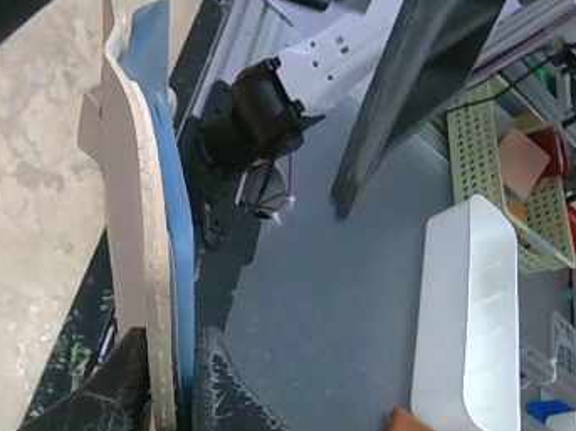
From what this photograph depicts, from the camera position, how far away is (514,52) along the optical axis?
0.889 m

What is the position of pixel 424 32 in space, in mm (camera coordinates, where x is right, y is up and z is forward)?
(27, 36, 134)

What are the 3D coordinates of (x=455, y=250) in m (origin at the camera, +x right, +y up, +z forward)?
(0.218, -0.047, 0.886)

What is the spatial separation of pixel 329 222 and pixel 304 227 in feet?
0.159

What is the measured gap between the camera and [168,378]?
0.343ft

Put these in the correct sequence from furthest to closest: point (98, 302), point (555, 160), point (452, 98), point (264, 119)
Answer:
1. point (555, 160)
2. point (264, 119)
3. point (98, 302)
4. point (452, 98)

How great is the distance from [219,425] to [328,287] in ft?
2.270

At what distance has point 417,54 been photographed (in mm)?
134

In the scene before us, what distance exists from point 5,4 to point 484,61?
2.759 ft

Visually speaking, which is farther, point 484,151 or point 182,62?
point 484,151

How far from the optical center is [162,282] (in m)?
0.107

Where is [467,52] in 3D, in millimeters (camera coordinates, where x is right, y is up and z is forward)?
(46, 42, 177)

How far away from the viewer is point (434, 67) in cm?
17.6

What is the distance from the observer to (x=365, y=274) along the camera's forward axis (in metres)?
0.836

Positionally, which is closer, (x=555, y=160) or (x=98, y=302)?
(x=98, y=302)

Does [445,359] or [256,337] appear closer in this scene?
[256,337]

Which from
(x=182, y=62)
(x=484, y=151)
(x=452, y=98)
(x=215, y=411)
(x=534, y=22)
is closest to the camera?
(x=215, y=411)

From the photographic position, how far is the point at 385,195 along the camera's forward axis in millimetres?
936

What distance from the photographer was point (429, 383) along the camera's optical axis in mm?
784

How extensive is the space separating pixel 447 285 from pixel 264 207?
0.272 metres

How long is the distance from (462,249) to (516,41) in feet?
0.901

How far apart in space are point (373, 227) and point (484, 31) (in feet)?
2.358

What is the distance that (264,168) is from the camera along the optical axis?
2.509 feet
